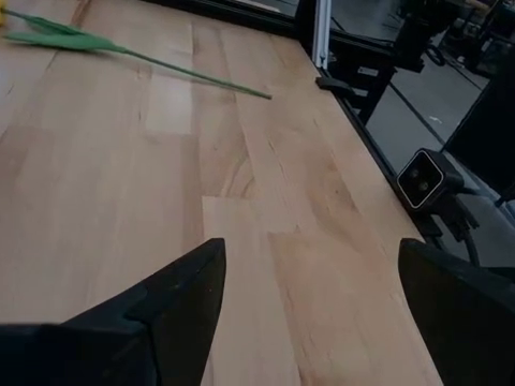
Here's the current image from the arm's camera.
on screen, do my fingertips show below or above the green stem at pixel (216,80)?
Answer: below
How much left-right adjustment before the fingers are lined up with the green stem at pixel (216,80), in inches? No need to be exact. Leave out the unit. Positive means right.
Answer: -4
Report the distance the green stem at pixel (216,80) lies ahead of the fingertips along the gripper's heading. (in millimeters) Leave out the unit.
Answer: 335
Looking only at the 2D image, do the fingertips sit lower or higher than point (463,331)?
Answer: higher
